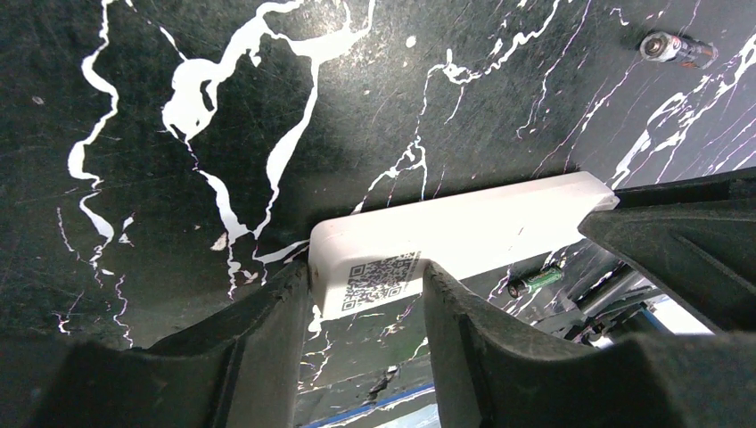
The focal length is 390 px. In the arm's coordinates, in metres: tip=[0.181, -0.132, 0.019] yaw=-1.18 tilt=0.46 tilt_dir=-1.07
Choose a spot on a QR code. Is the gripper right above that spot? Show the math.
QR code: pixel (376, 283)
Where the gripper would land: (365, 263)
Gap right in the picture ≈ -0.001 m
Gap up in the picture ≈ 0.004 m
Picture right, in the arm's axes = (cos(yaw), sin(yaw)) = (cos(-1.18), sin(-1.18)) = (0.381, -0.925)
Picture up, in the arm's axes = (-sin(yaw), cos(yaw)) = (0.925, 0.381)
Move = gap right × picture right + gap up × picture up = -0.001 × (0.381, -0.925) + 0.004 × (0.925, 0.381) = (0.003, 0.002) m
Target = tip + move = (0.181, -0.132) + (0.003, 0.002) = (0.184, -0.130) m
Length of the move = √(0.003² + 0.002²) = 0.004 m
Lined up (within 0.02 m)? 0.004 < 0.02, so yes
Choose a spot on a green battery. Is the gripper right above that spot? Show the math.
Green battery: pixel (526, 285)
Where the gripper would land: (365, 263)
Gap right in the picture ≈ 0.120 m
Gap up in the picture ≈ -0.100 m
Picture right, in the arm's axes = (cos(yaw), sin(yaw)) = (cos(-1.18), sin(-1.18)) = (0.381, -0.925)
Picture up, in the arm's axes = (-sin(yaw), cos(yaw)) = (0.925, 0.381)
Move = gap right × picture right + gap up × picture up = 0.120 × (0.381, -0.925) + (-0.100) × (0.925, 0.381) = (-0.047, -0.149) m
Target = tip + move = (0.181, -0.132) + (-0.047, -0.149) = (0.134, -0.281) m
Length of the move = √((-0.047)² + (-0.149)²) = 0.156 m
Lined up (within 0.02 m)? 0.156 ≥ 0.02, so no
